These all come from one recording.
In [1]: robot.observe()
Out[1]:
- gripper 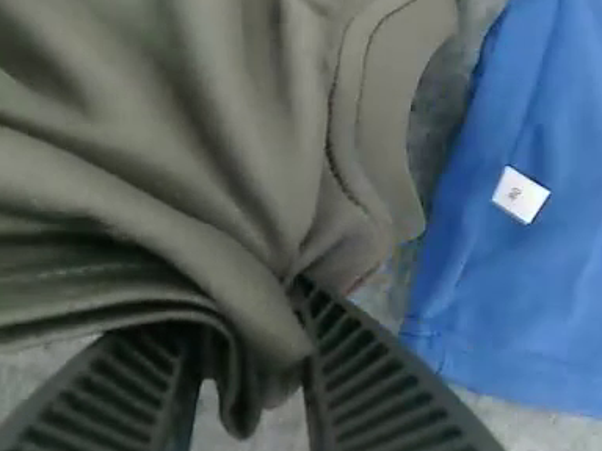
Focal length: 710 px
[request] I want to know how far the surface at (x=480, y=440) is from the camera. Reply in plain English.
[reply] The estimated depth of the surface at (x=480, y=440) from the camera is 0.092 meters.
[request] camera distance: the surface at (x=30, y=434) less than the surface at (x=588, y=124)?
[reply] yes
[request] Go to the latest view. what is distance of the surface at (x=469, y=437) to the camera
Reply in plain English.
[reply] Relative to the camera, the surface at (x=469, y=437) sits at a depth of 0.092 meters.
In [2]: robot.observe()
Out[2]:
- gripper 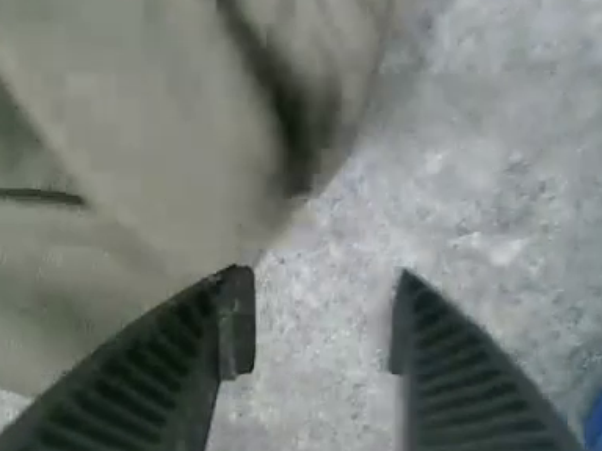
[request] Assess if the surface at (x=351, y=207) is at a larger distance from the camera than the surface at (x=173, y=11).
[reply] yes
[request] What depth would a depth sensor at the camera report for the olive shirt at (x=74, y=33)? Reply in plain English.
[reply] The distance from the camera to the olive shirt at (x=74, y=33) is 0.162 meters.
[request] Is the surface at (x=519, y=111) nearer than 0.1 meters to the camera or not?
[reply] no
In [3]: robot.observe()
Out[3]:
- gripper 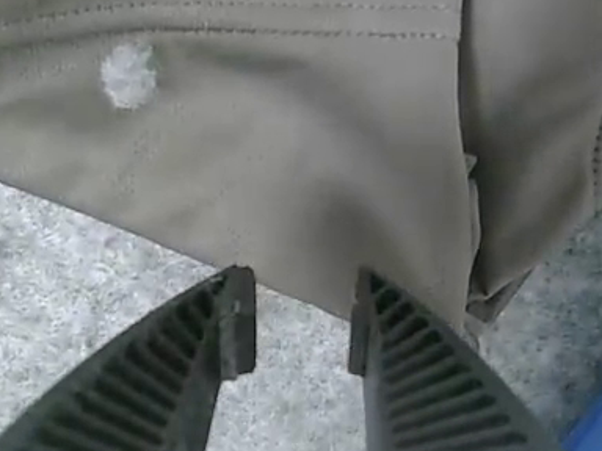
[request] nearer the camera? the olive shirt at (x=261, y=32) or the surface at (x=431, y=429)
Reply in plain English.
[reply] Of the olive shirt at (x=261, y=32) and the surface at (x=431, y=429), nearest the camera position is the surface at (x=431, y=429).
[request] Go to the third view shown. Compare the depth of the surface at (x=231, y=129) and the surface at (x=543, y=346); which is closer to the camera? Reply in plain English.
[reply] For the surface at (x=231, y=129) versus the surface at (x=543, y=346), closer to the camera is the surface at (x=231, y=129).
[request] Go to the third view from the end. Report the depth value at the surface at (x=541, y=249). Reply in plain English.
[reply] The range from the camera to the surface at (x=541, y=249) is 0.264 meters.
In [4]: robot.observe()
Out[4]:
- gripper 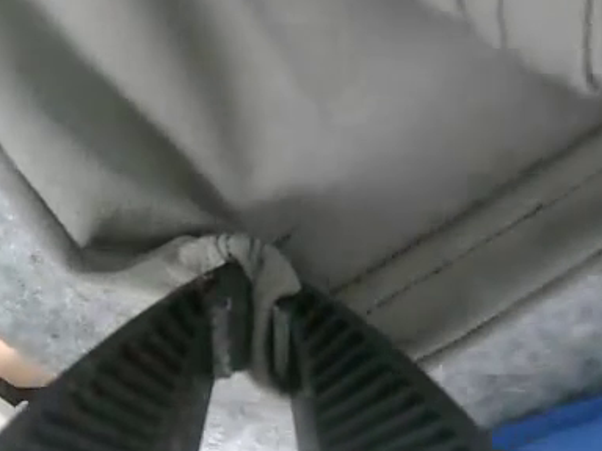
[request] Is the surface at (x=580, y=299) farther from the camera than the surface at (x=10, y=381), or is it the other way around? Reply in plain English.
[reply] For the surface at (x=580, y=299) versus the surface at (x=10, y=381), the deeper object is the surface at (x=10, y=381).
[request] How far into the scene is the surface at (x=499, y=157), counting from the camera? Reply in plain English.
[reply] Measured from the camera, the surface at (x=499, y=157) is 0.144 meters away.
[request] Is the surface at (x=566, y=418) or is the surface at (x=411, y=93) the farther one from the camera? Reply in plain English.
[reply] Out of the surface at (x=566, y=418) and the surface at (x=411, y=93), the one further from the camera is the surface at (x=566, y=418).
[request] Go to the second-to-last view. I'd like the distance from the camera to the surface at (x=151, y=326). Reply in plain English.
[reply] Seen from the camera, the surface at (x=151, y=326) lies at a depth of 0.112 meters.
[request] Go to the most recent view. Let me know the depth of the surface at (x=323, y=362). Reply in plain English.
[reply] The estimated depth of the surface at (x=323, y=362) from the camera is 0.110 meters.
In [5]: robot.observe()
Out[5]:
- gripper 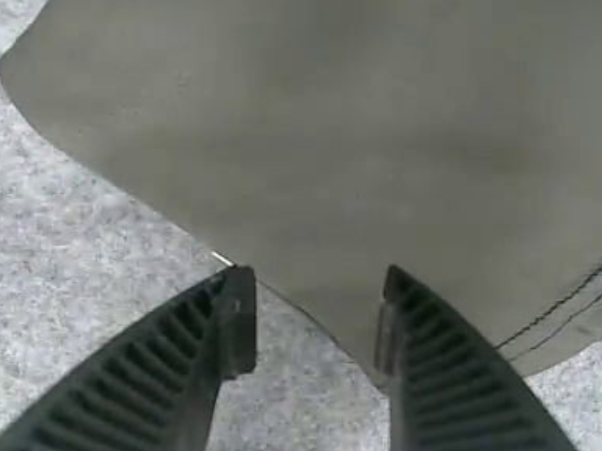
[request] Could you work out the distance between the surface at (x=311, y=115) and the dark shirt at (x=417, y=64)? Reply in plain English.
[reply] The segment joining the surface at (x=311, y=115) and the dark shirt at (x=417, y=64) has a length of 0.027 meters.
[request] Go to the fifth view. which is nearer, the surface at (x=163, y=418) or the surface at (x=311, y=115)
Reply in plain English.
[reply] Weighing the surface at (x=163, y=418) against the surface at (x=311, y=115) for camera distance, the nearer is the surface at (x=163, y=418).
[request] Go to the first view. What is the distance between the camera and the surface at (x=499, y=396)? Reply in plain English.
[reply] The surface at (x=499, y=396) sits 0.276 meters from the camera.
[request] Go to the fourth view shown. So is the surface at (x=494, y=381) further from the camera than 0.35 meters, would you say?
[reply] no
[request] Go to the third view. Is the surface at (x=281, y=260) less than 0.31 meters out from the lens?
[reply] yes
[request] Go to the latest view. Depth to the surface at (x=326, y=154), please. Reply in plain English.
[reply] By my estimate, the surface at (x=326, y=154) is 0.170 meters from the camera.
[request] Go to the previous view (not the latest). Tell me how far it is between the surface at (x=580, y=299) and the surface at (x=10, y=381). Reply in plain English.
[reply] The real-world distance between the surface at (x=580, y=299) and the surface at (x=10, y=381) is approximately 0.178 meters.
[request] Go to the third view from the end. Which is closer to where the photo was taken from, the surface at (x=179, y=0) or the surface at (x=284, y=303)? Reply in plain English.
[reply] Comparing how far the surface at (x=179, y=0) and the surface at (x=284, y=303) are from the camera, the nearer is the surface at (x=179, y=0).
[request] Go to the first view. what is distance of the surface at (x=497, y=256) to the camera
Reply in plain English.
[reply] The surface at (x=497, y=256) has a depth from the camera of 0.261 meters.
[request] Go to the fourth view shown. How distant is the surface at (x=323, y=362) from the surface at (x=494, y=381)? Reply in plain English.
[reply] The direct distance between the surface at (x=494, y=381) and the surface at (x=323, y=362) works out to 0.112 meters.
